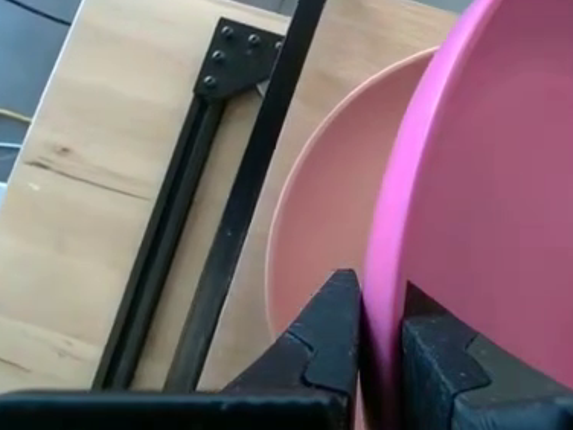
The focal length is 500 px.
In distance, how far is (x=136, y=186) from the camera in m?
0.369

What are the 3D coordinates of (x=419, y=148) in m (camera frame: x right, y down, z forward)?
(0.024, -0.012, 0.087)

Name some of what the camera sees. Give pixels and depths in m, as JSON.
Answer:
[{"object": "peach plate", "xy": [325, 235], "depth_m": 0.212}]

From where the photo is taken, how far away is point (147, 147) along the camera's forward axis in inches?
14.68

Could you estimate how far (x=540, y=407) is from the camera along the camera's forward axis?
40 mm

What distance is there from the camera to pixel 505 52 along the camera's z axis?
13.0 centimetres

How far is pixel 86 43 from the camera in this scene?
0.387 meters

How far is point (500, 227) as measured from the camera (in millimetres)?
137

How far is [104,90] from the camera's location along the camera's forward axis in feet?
1.250

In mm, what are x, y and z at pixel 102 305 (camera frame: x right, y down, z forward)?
(-128, 64, 358)

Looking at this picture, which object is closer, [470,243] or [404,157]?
[404,157]

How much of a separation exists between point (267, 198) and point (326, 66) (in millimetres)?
67

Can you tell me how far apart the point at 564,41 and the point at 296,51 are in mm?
118

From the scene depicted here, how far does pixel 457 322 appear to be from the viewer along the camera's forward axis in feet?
0.252

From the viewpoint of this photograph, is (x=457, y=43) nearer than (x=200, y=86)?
Yes

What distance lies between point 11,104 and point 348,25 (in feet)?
4.154

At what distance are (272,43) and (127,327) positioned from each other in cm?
22.6

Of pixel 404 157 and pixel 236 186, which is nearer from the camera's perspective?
pixel 404 157
